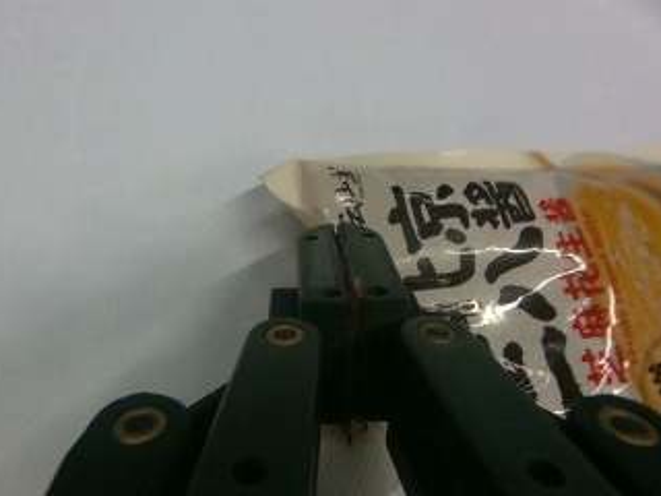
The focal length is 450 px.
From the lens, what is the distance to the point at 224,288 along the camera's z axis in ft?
0.389

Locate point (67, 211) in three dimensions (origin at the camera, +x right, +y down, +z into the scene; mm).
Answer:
(-75, -10, 122)

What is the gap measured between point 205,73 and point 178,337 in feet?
0.306

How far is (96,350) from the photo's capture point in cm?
10.7

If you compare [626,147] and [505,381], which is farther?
[626,147]

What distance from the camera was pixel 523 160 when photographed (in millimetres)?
151

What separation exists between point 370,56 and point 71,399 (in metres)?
0.146

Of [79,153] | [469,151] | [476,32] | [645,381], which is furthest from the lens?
[476,32]

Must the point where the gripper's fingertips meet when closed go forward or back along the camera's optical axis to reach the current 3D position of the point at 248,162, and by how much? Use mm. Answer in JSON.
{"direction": "forward", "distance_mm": 24}

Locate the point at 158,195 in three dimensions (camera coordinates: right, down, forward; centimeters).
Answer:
(-5.1, -1.6, 12.8)

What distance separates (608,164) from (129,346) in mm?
157

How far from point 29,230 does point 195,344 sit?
2.27 inches

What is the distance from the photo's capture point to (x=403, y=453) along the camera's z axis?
7.4 centimetres

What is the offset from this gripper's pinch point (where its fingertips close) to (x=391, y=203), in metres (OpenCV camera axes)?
(0.013, -0.017, -0.013)

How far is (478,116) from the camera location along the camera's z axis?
160 mm

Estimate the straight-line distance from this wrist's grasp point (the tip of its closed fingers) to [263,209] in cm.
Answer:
3.2

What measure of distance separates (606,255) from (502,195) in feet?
0.078

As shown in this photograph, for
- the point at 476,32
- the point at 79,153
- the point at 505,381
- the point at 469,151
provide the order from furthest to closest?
the point at 476,32 > the point at 469,151 > the point at 79,153 > the point at 505,381

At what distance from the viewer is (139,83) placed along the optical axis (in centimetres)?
14.6

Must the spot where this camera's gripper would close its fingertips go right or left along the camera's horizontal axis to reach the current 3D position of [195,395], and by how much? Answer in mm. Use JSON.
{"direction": "left", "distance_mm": 33}

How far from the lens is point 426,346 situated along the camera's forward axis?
0.070m

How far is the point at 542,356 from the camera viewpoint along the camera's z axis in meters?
0.087

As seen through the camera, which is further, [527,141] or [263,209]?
[527,141]

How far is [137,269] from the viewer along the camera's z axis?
117mm

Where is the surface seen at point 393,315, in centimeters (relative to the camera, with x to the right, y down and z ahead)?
(1.0, 1.1, 7.7)

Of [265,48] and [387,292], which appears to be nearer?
[387,292]

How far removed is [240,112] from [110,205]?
0.052 metres
